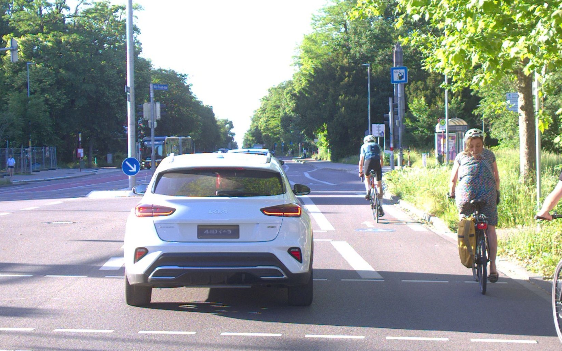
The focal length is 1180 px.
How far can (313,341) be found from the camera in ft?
31.5

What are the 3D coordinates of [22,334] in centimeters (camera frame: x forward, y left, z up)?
(989, 218, -133)

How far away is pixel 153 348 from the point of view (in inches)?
362

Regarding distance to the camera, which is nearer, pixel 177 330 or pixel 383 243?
pixel 177 330

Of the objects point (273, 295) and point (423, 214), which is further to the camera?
point (423, 214)

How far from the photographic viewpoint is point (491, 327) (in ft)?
34.2

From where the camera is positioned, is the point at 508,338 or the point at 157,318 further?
the point at 157,318

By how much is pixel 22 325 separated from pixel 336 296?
3569 millimetres

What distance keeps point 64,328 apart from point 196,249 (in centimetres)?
132

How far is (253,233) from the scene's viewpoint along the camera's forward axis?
1043cm

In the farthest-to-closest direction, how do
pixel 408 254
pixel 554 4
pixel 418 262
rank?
pixel 408 254 > pixel 418 262 > pixel 554 4

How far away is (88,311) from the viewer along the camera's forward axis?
1127 centimetres

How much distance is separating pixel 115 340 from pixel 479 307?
3.95m

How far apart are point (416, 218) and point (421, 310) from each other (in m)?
13.4

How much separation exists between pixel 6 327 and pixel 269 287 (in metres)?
2.30

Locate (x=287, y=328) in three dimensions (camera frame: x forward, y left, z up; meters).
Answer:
(10.39, -0.05, -1.34)

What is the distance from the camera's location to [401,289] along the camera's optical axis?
12.9 meters

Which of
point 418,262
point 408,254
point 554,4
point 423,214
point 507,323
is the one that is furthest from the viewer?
point 423,214

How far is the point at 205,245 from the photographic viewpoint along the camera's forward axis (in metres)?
10.3

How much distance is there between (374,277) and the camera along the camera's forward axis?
14.1m

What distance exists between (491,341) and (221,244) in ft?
7.98

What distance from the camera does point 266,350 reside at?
9070 millimetres

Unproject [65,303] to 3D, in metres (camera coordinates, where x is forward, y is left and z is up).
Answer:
(11.67, 2.14, -1.27)
